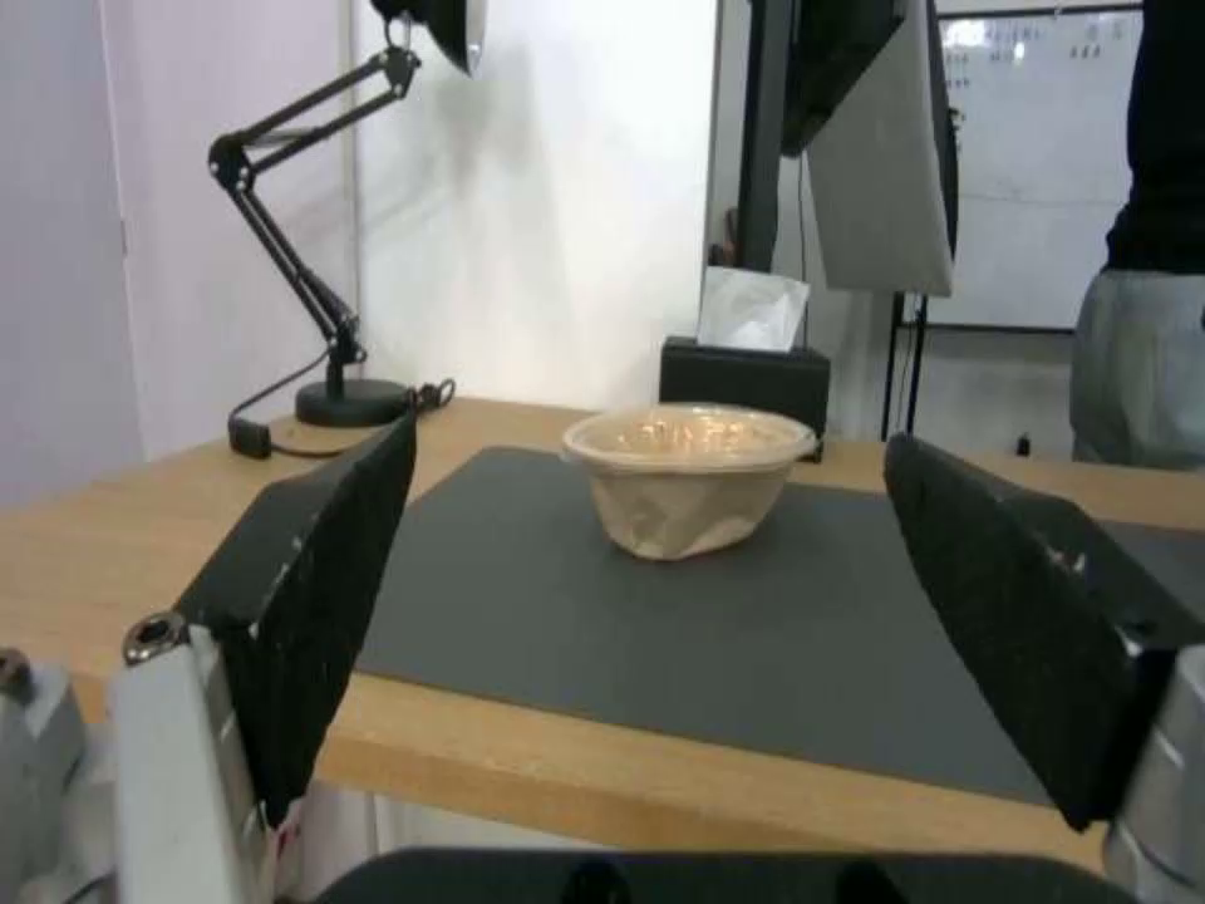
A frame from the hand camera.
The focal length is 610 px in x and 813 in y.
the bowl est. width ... 15 cm.
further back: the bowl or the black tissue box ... The black tissue box.
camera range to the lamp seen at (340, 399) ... 76 cm.
